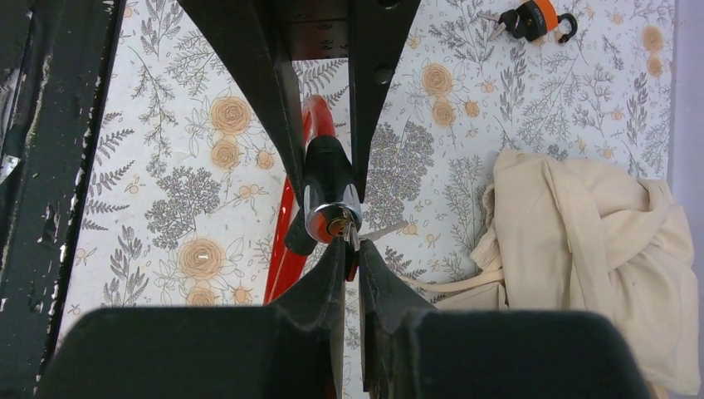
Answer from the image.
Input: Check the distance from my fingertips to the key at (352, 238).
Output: 5 mm.
